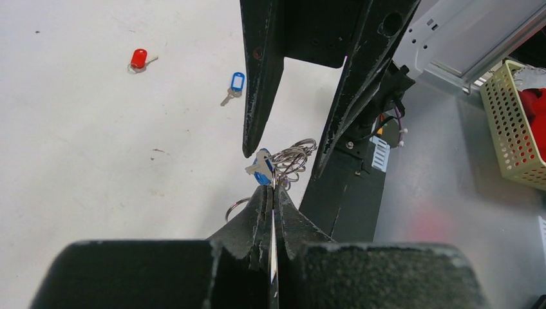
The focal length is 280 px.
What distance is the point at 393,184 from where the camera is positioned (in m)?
0.50

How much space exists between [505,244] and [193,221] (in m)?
0.55

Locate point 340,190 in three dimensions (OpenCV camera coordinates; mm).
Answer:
(107, 55, 466)

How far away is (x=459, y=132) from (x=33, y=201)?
0.77 meters

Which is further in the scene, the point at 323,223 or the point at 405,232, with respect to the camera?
the point at 405,232

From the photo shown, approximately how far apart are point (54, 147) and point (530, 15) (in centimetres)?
88.9

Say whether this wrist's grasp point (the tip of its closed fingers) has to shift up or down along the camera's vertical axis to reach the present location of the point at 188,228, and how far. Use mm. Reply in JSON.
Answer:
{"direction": "down", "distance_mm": 77}

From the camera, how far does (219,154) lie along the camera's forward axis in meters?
0.44

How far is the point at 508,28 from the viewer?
1.944 feet

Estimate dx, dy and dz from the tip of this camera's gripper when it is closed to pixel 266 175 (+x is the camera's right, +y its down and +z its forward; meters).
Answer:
(-0.004, -0.008, 0.006)

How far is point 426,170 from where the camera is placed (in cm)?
54.0

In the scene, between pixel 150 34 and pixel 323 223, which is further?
pixel 150 34

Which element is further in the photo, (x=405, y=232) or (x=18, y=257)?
(x=405, y=232)

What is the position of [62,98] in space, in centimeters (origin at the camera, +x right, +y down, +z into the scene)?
(-32.6, -9.0, 42.0)

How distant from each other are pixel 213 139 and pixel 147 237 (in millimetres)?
174

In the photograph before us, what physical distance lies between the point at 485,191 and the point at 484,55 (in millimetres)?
332

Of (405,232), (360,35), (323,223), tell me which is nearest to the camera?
(360,35)

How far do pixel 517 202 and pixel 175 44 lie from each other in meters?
0.75

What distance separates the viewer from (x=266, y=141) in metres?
0.47

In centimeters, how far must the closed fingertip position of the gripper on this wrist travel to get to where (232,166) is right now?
29.6

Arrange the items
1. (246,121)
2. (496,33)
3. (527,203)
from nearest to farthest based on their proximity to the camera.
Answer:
1. (246,121)
2. (527,203)
3. (496,33)

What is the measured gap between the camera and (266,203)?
113 millimetres

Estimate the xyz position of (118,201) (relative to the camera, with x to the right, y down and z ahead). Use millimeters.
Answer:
(-212, 59, 371)

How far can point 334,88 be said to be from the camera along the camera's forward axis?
573mm

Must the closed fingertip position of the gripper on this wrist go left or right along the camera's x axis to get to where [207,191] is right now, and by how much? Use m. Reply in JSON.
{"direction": "left", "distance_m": 0.099}

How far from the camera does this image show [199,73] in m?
0.51

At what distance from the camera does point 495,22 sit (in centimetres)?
59.1
